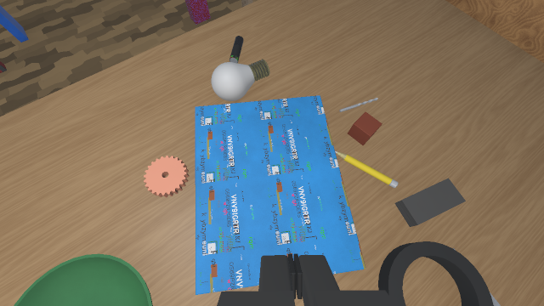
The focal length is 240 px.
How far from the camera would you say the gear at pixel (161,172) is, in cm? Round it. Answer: 30
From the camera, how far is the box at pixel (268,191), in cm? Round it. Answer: 28
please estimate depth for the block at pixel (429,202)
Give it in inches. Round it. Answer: 11
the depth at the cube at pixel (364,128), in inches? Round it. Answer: 12
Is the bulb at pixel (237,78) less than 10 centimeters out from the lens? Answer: No.
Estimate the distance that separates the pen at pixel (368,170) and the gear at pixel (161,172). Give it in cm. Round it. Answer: 27
